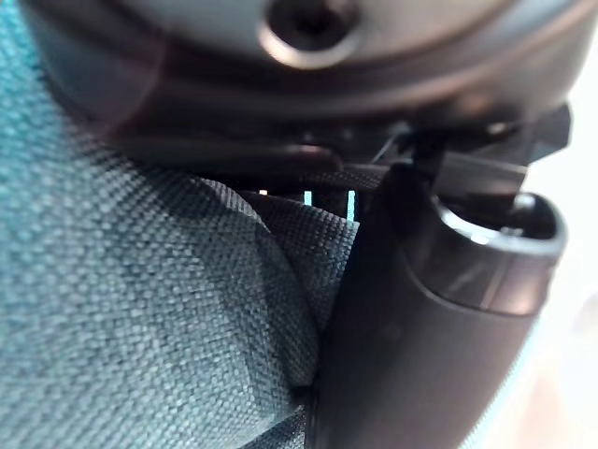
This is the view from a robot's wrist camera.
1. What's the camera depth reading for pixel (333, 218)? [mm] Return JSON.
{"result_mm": 76}
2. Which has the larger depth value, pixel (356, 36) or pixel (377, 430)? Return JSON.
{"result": "pixel (377, 430)"}
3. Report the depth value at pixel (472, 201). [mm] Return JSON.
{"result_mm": 58}
